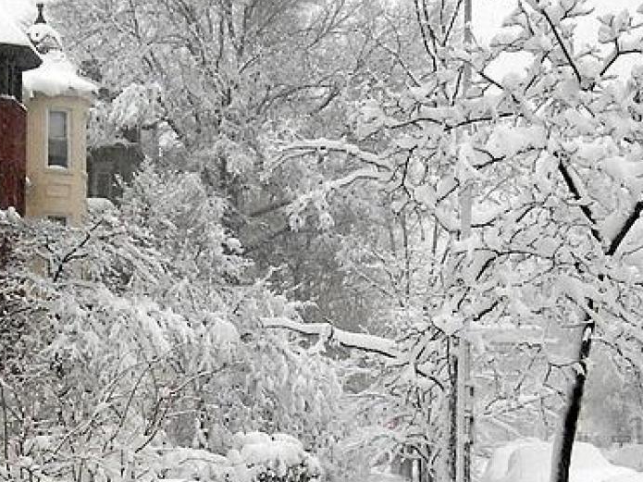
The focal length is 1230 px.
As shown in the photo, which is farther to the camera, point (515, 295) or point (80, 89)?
point (80, 89)

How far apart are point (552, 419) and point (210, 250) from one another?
544 inches

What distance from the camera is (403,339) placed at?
14.5m

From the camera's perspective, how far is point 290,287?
107 feet

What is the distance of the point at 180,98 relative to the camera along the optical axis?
34156 millimetres

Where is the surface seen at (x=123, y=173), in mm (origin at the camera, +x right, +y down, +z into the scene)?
(-7036, -2380, 44379)

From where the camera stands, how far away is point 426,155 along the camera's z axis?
11.8 meters

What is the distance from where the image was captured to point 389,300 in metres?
32.6

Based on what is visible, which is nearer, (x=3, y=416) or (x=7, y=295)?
(x=3, y=416)

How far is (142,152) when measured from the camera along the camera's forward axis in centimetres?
3729

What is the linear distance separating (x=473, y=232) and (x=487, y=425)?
68.2 feet

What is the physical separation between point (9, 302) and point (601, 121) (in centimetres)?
1391

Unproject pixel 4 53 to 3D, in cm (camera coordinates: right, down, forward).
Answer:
(-866, -510, 3436)

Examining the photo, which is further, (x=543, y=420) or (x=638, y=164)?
(x=543, y=420)

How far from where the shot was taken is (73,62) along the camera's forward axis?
3958cm

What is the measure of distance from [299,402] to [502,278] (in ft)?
46.7

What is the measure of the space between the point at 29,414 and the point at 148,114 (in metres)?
23.9

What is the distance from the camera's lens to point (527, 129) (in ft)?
35.2

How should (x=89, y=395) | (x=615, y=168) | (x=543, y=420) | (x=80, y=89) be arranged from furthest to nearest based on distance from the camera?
(x=80, y=89)
(x=543, y=420)
(x=89, y=395)
(x=615, y=168)

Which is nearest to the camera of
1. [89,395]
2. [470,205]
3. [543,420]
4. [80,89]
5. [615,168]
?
[615,168]

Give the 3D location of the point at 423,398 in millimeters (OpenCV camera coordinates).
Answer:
(2101, 3238, 25223)

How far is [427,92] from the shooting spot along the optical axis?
11.6 m

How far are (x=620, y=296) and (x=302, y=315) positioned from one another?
22.9 m
